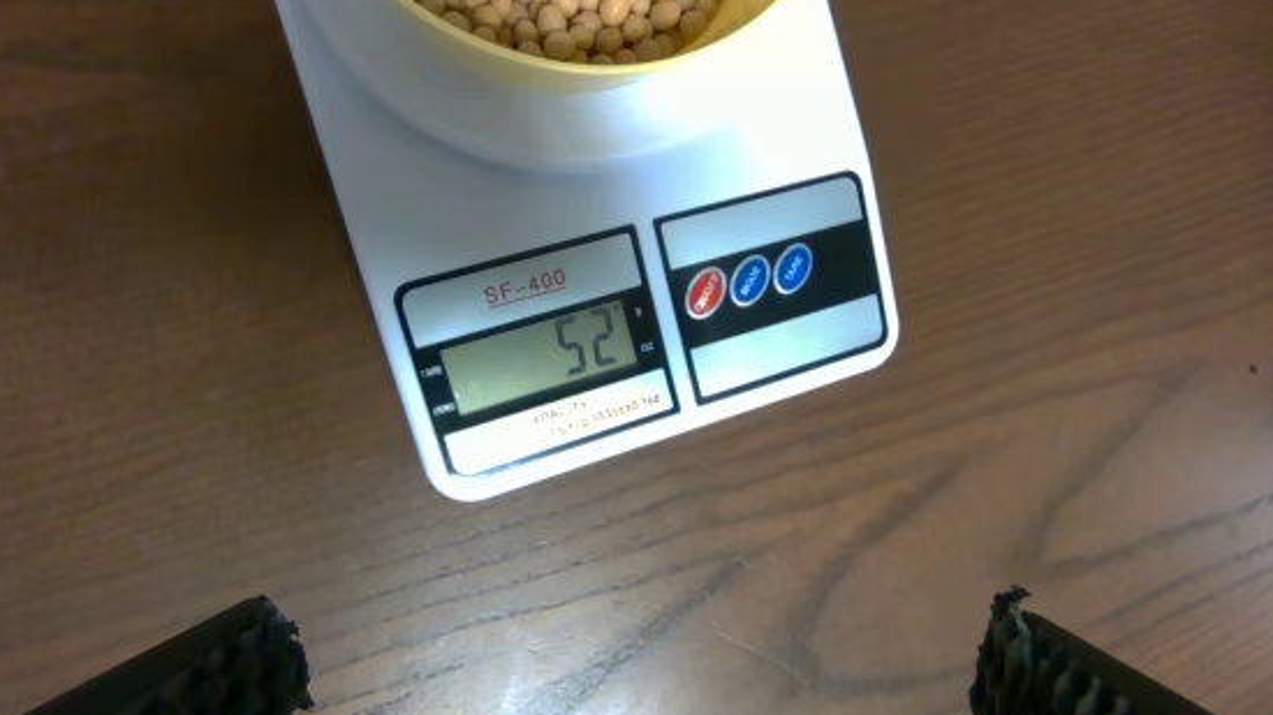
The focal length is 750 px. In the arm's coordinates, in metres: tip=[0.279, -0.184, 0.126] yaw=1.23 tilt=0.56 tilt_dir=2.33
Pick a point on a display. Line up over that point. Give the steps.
Display: pixel (563, 350)
Where the gripper would land: (516, 516)
Gap right in the image ≈ 0.009 m
Gap up in the image ≈ 0.049 m
Image right, in the arm's axes = (cos(yaw), sin(yaw)) = (cos(1.23), sin(1.23)) = (0.334, 0.942)
Image up, in the arm's axes = (-sin(yaw), cos(yaw)) = (-0.942, 0.334)
Move = gap right × image right + gap up × image up = 0.009 × (0.334, 0.942) + 0.049 × (-0.942, 0.334) = (-0.043, 0.025) m
Goal = tip + move = (0.279, -0.184) + (-0.043, 0.025) = (0.236, -0.159) m
Distance to move = √((-0.043)² + 0.025²) = 0.050 m
Lined up before the move (within 0.02 m)? 0.050 ≥ 0.02, so no
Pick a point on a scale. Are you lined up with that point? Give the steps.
Scale: pixel (626, 281)
Where the gripper would land: (516, 516)
Gap right in the image ≈ 0.027 m
Gap up in the image ≈ 0.069 m
Image right, in the arm's axes = (cos(yaw), sin(yaw)) = (cos(1.23), sin(1.23)) = (0.334, 0.942)
Image up, in the arm's axes = (-sin(yaw), cos(yaw)) = (-0.942, 0.334)
Move = gap right × image right + gap up × image up = 0.027 × (0.334, 0.942) + 0.069 × (-0.942, 0.334) = (-0.056, 0.048) m
Goal = tip + move = (0.279, -0.184) + (-0.056, 0.048) = (0.223, -0.136) m
Distance to move = √((-0.056)² + 0.048²) = 0.074 m
Lined up (within 0.02 m)? 0.074 ≥ 0.02, so no
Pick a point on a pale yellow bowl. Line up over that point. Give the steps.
Pale yellow bowl: pixel (563, 77)
Where the gripper would land: (516, 516)
Gap right in the image ≈ -0.002 m
Gap up in the image ≈ 0.100 m
Image right, in the arm's axes = (cos(yaw), sin(yaw)) = (cos(1.23), sin(1.23)) = (0.334, 0.942)
Image up, in the arm's axes = (-sin(yaw), cos(yaw)) = (-0.942, 0.334)
Move = gap right × image right + gap up × image up = -0.002 × (0.334, 0.942) + 0.100 × (-0.942, 0.334) = (-0.095, 0.032) m
Goal = tip + move = (0.279, -0.184) + (-0.095, 0.032) = (0.184, -0.152) m
Distance to move = √((-0.095)² + 0.032²) = 0.100 m
Lined up before the move (within 0.02 m)? 0.100 ≥ 0.02, so no
